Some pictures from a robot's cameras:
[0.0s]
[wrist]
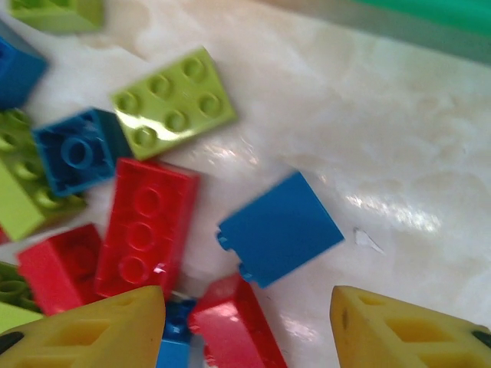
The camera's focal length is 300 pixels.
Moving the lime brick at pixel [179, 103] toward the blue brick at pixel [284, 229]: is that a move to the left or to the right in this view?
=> right
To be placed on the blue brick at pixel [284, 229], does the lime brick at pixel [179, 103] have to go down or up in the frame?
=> down
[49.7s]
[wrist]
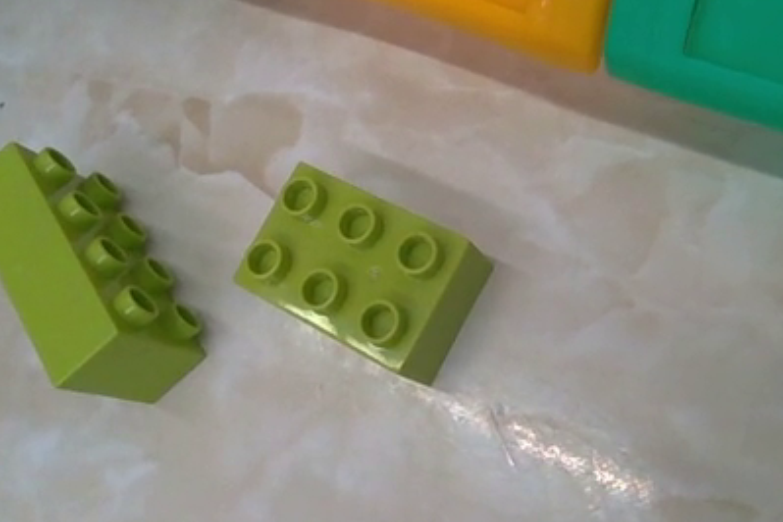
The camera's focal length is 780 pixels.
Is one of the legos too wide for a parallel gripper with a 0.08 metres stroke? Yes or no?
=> no
